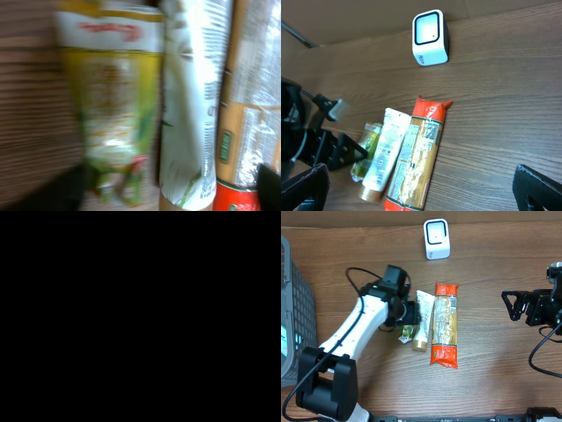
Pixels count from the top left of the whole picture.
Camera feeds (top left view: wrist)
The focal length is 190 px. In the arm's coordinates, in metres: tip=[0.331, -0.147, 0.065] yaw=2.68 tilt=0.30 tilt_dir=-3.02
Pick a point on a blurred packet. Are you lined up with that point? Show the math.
Blurred packet: at (111, 105)
Spot straight below the gripper: (154, 143)
Gap right in the picture ≈ -0.025 m
Gap up in the picture ≈ 0.029 m
Picture right, in the arm's axes = (cos(yaw), sin(yaw)) = (cos(2.68), sin(2.68)) = (-0.895, 0.445)
Picture up, in the arm's axes = (-sin(yaw), cos(yaw)) = (-0.445, -0.895)
Move = gap right × picture right + gap up × picture up = -0.025 × (-0.895, 0.445) + 0.029 × (-0.445, -0.895) = (0.009, -0.037) m
Goal = tip + move = (0.331, -0.147) + (0.009, -0.037) = (0.340, -0.184) m
Length of the move = √(0.009² + (-0.037)²) = 0.038 m
Lined up (within 0.02 m)? 0.038 ≥ 0.02, so no
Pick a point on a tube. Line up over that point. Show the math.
Tube: at (190, 99)
Spot straight below the gripper: (154, 143)
Gap right in the picture ≈ 0.022 m
Gap up in the picture ≈ 0.030 m
Picture right, in the arm's axes = (cos(yaw), sin(yaw)) = (cos(2.68), sin(2.68)) = (-0.895, 0.445)
Picture up, in the arm's axes = (-sin(yaw), cos(yaw)) = (-0.445, -0.895)
Move = gap right × picture right + gap up × picture up = 0.022 × (-0.895, 0.445) + 0.030 × (-0.445, -0.895) = (-0.033, -0.017) m
Goal = tip + move = (0.331, -0.147) + (-0.033, -0.017) = (0.298, -0.164) m
Length of the move = √((-0.033)² + (-0.017)²) = 0.037 m
Lined up already (within 0.02 m)? 0.037 ≥ 0.02, so no
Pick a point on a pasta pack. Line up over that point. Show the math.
Pasta pack: at (272, 88)
Spot straight below the gripper: (154, 143)
Gap right in the picture ≈ 0.092 m
Gap up in the picture ≈ 0.032 m
Picture right, in the arm's axes = (cos(yaw), sin(yaw)) = (cos(2.68), sin(2.68)) = (-0.895, 0.445)
Picture up, in the arm's axes = (-sin(yaw), cos(yaw)) = (-0.445, -0.895)
Move = gap right × picture right + gap up × picture up = 0.092 × (-0.895, 0.445) + 0.032 × (-0.445, -0.895) = (-0.097, 0.012) m
Goal = tip + move = (0.331, -0.147) + (-0.097, 0.012) = (0.234, -0.135) m
Length of the move = √((-0.097)² + 0.012²) = 0.098 m
Lined up already (within 0.02 m)? 0.098 ≥ 0.02, so no
